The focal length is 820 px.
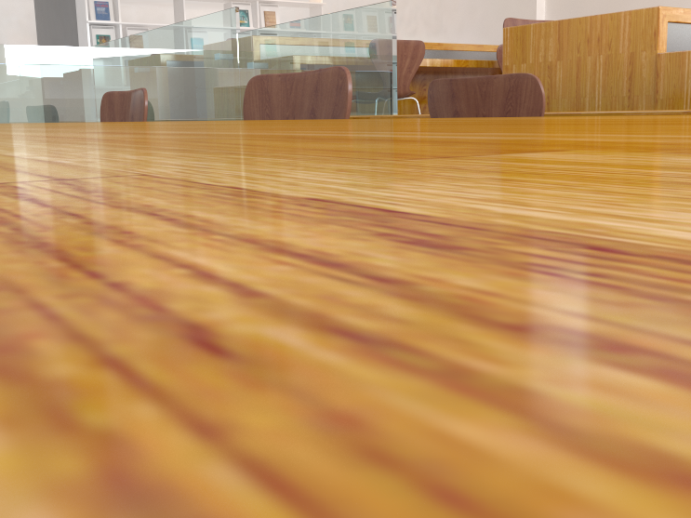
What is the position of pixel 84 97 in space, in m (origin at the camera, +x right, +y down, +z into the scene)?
(-0.92, -0.57, 2.92)

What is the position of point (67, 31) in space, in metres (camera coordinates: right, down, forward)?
(-3.08, -2.53, 9.20)

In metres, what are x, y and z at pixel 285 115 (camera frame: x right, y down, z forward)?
(-0.11, -0.27, 1.56)

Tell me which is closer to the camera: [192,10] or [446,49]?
[446,49]

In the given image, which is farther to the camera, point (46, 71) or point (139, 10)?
point (139, 10)

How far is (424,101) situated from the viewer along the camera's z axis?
582 cm

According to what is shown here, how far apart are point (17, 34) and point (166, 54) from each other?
282 inches

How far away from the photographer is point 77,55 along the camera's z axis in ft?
24.5

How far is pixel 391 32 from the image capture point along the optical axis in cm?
373

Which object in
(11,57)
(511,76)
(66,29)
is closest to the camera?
(511,76)

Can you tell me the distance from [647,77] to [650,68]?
3 cm

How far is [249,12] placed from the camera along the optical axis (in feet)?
31.4

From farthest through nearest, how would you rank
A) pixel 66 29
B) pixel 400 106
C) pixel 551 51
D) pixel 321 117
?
pixel 66 29, pixel 400 106, pixel 551 51, pixel 321 117

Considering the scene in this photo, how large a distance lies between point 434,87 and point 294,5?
8.40 metres

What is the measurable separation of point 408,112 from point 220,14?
1.44 meters

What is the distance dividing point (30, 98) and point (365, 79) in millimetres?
1462

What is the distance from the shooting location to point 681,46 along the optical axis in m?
2.89

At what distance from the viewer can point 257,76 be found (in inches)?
64.3

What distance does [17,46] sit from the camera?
7184mm

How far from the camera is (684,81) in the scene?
272 cm

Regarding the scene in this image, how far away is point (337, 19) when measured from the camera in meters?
4.08

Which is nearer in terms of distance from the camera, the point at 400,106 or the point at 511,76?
the point at 511,76

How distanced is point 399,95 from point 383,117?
96.1 inches
